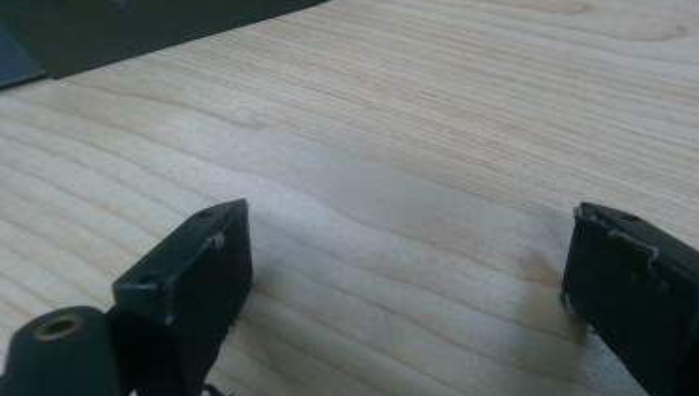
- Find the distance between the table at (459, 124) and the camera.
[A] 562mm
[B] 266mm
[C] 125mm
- C
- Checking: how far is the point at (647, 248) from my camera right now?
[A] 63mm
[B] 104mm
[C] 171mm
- A
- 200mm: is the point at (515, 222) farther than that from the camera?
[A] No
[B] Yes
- A
